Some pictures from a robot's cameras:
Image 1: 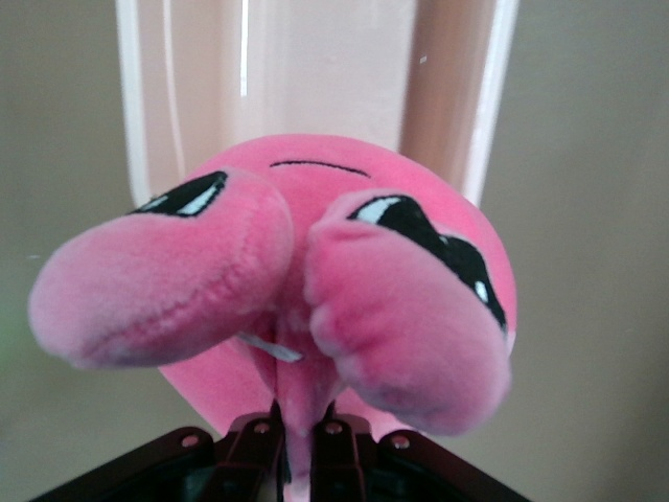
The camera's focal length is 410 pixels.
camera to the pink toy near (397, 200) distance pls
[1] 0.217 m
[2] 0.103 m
2
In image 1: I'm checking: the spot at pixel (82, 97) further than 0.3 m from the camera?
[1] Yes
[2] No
1
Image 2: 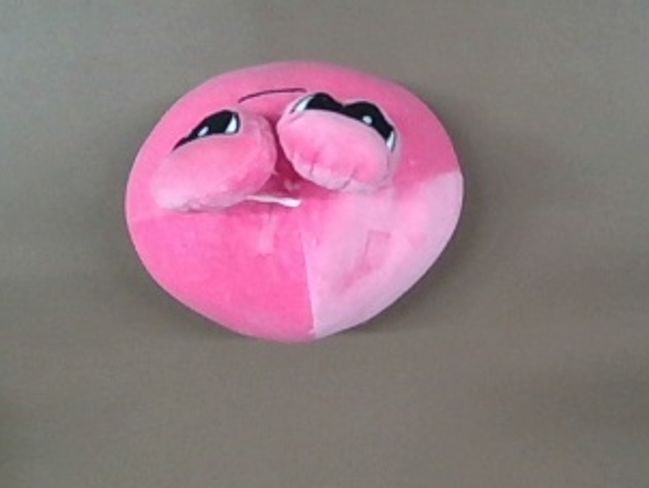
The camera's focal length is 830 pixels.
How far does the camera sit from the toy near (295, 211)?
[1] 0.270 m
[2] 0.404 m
2
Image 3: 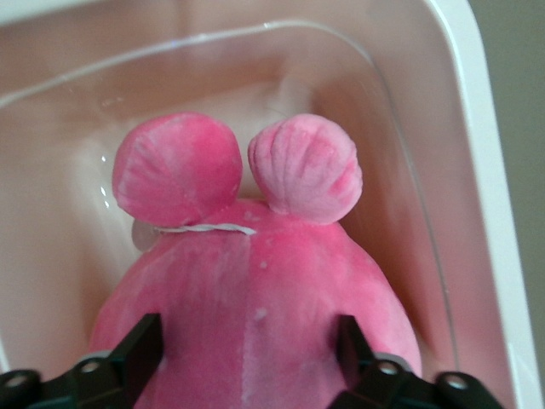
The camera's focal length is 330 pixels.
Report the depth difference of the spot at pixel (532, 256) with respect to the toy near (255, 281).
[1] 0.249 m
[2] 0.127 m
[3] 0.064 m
2
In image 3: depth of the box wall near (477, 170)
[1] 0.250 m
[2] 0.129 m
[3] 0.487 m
2
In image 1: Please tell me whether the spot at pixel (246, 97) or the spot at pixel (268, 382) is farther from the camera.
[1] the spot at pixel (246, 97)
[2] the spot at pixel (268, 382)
1
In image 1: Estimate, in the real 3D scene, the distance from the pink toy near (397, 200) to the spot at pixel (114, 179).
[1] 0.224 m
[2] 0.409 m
2
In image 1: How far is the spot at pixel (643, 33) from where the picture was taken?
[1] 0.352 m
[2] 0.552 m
1
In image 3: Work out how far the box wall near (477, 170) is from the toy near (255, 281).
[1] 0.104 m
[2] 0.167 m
1
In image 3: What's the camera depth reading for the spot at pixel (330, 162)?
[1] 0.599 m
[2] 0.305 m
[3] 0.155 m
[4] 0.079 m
3
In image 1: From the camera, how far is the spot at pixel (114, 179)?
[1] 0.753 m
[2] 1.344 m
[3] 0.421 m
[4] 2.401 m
3
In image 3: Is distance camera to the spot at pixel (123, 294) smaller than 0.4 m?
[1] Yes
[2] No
1
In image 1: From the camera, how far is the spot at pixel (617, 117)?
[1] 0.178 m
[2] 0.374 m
2
